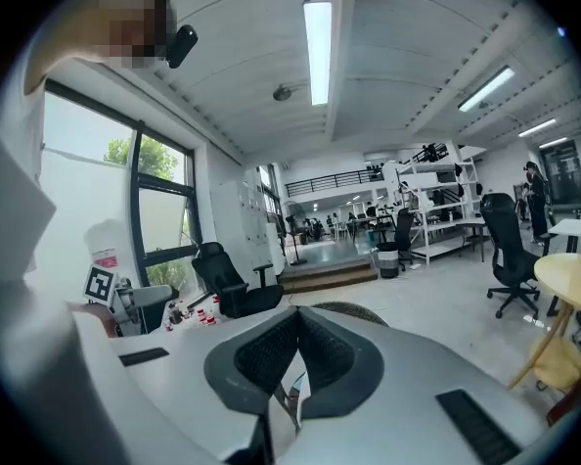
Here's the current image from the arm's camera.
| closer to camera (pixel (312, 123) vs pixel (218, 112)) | Pixel (218, 112) |
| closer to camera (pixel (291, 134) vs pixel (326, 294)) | Pixel (326, 294) |
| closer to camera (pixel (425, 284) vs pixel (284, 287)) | Pixel (425, 284) |
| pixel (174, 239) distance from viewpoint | 1.7 m |
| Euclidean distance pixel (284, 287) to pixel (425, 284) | 2.2 m |
